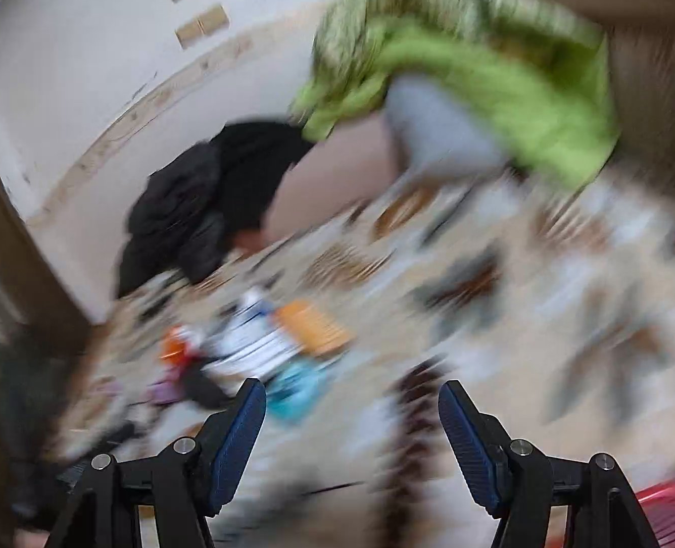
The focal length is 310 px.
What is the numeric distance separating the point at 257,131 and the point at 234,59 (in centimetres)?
29.3

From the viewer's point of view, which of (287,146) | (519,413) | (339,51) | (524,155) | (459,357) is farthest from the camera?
(287,146)

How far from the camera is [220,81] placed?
2.621ft

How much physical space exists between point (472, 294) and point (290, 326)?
0.703 ft

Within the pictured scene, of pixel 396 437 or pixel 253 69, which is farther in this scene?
pixel 253 69

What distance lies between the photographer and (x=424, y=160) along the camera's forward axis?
55.7 centimetres

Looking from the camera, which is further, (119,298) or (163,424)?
(119,298)

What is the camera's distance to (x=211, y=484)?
0.196ft

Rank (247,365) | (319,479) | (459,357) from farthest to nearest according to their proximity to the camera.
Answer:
(247,365), (459,357), (319,479)

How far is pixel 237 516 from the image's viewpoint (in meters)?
0.212

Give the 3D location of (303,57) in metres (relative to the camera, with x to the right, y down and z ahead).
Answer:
(-0.114, -0.683, 0.799)

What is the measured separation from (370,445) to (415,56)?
0.713 metres

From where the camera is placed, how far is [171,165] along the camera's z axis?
2.544 ft

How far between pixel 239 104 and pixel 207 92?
0.120 m

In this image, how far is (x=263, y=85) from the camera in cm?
83.0

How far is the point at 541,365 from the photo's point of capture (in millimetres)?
219

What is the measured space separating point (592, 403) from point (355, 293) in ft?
1.051

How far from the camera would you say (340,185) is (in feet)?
2.354

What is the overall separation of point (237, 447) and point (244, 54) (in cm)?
105.3

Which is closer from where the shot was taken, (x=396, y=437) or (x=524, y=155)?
(x=396, y=437)

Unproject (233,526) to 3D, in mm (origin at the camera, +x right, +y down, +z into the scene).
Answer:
(-102, 230, 205)

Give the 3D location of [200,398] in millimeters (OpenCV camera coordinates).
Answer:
(-167, 147, 327)

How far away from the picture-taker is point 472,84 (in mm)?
497
